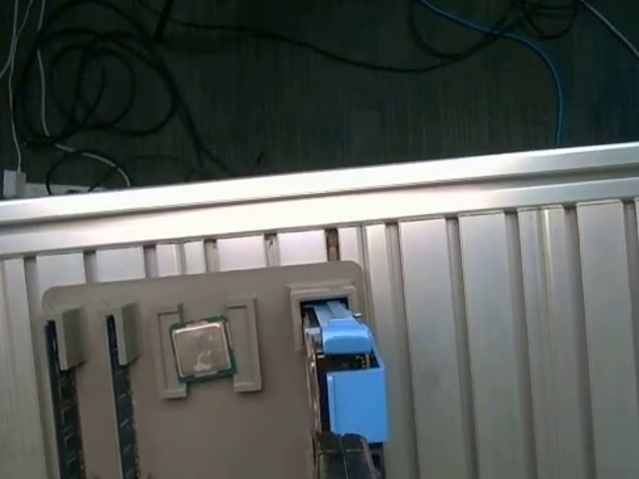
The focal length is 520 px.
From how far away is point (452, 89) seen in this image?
1181mm

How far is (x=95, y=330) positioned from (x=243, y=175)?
85.8 cm

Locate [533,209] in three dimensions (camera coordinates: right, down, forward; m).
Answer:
(0.143, -0.020, 0.348)

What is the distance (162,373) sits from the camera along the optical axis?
0.321 meters

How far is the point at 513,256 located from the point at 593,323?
0.232ft

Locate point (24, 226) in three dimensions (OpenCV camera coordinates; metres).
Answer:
(-0.195, -0.009, 0.338)

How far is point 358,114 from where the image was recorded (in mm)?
1173

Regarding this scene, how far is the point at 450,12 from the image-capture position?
3.881 feet

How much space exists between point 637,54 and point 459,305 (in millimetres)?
1155

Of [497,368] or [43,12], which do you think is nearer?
[497,368]

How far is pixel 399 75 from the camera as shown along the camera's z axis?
3.864 feet

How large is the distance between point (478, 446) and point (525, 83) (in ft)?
3.413

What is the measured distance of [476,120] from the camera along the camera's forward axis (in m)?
1.181

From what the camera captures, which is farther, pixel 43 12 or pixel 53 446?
pixel 43 12

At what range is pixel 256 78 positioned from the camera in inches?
46.00

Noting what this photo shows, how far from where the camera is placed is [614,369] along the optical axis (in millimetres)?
346
